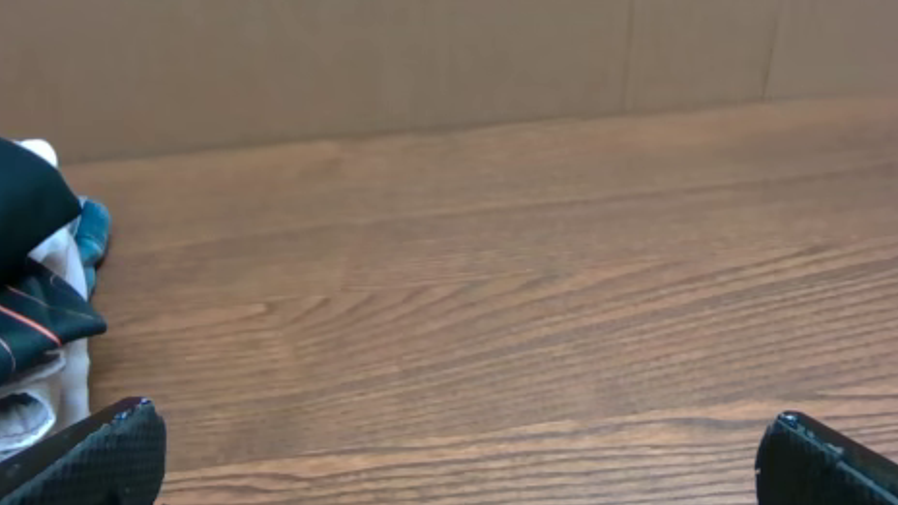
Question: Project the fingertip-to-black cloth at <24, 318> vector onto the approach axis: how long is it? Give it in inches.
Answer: 5.5 inches

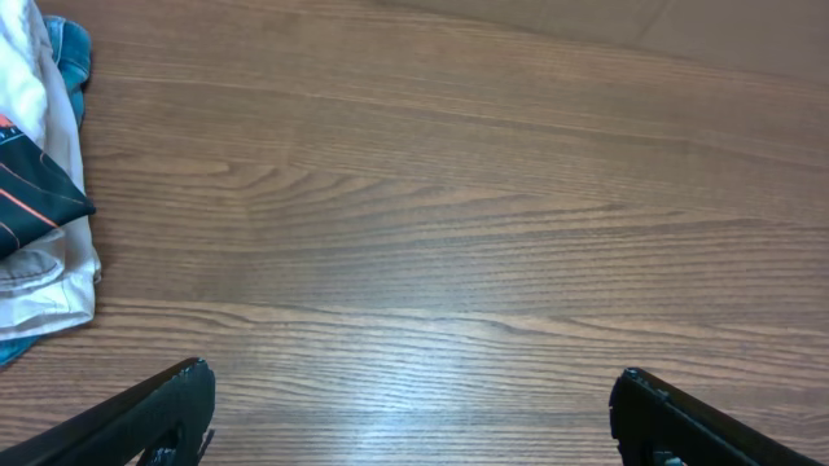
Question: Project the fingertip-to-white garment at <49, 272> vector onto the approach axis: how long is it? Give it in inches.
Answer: 5.5 inches

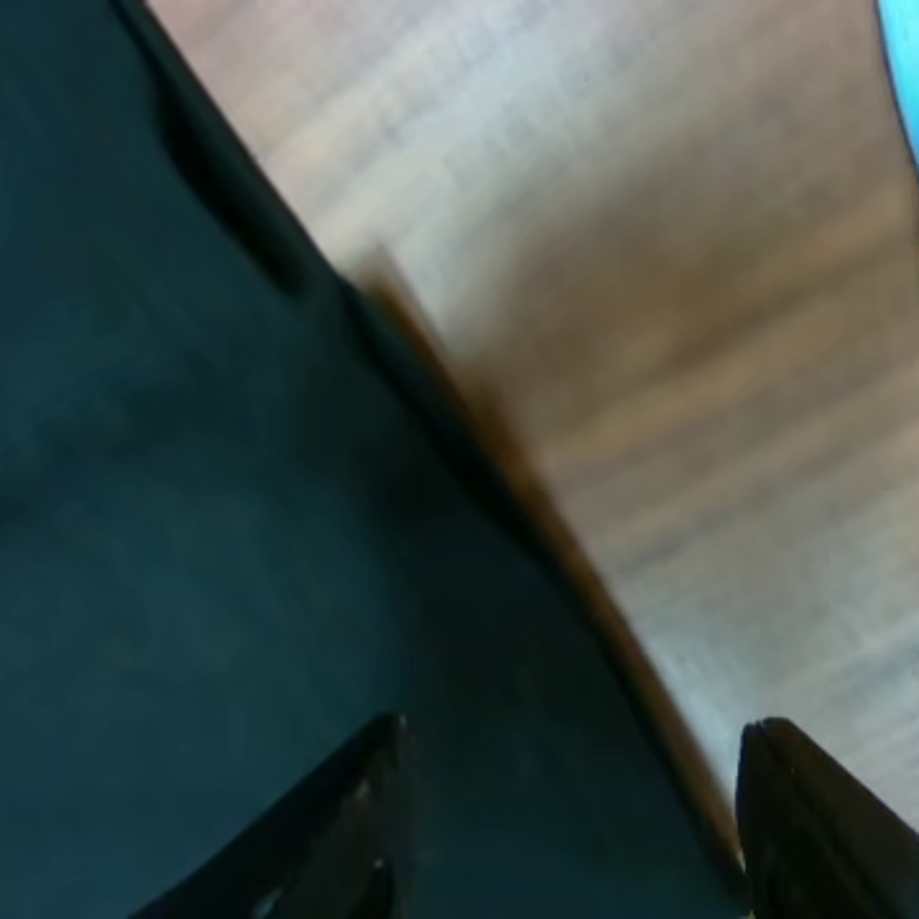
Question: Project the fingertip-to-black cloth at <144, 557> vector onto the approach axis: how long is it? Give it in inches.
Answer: 2.3 inches

